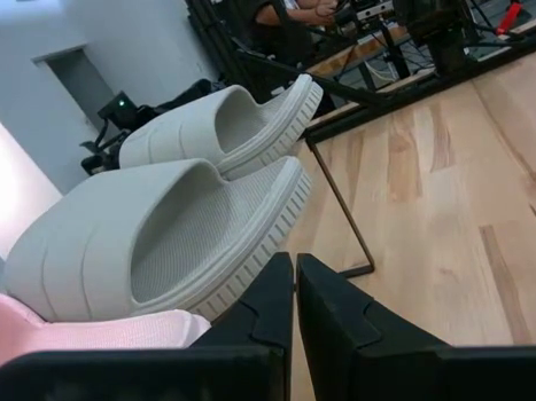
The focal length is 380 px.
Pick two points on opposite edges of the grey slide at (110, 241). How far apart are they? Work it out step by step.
True span ≈ 12.9 cm
Edge pixels: (15, 244), (284, 237)
Span in pixels = √((284 − 15)² + (244 − 237)²) = 269 px
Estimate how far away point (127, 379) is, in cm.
3.5
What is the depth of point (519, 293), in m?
0.259
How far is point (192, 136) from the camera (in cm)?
22.8
